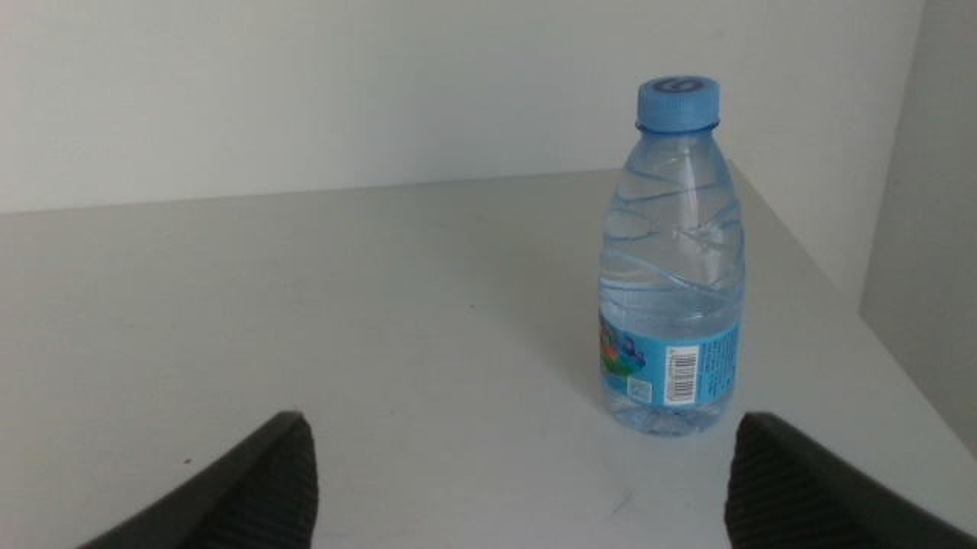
1. Tell me how wide the bottle is. (Unit: centimetres)
6.2
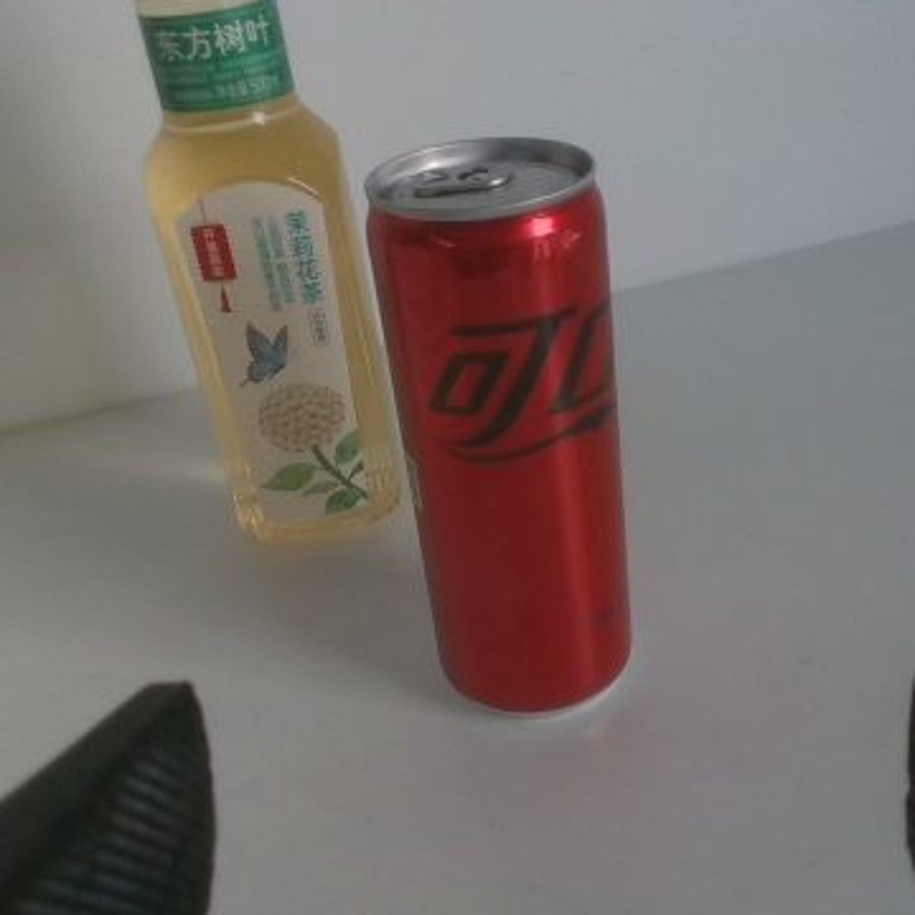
2. Tell me how wide the red can is. (Unit: centimetres)
5.2
